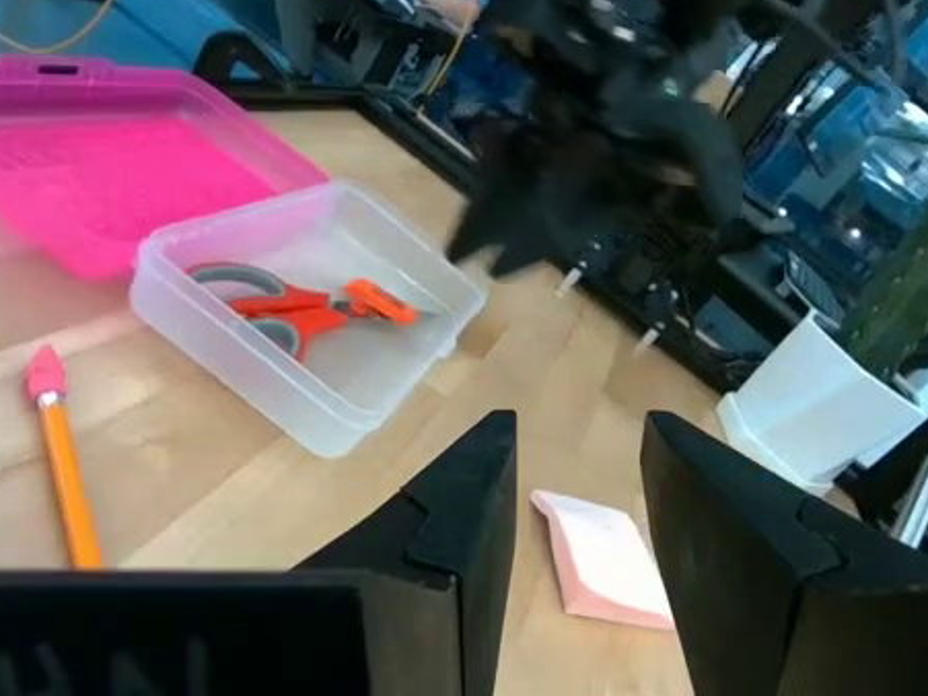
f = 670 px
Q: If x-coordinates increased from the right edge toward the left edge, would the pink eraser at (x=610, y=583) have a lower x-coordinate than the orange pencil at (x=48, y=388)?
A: Yes
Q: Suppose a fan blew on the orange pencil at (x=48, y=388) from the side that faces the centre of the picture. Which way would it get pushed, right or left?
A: Left
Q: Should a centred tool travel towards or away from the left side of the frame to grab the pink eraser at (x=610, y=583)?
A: Away from
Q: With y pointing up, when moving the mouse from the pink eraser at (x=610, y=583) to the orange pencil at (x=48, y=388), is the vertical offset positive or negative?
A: Positive
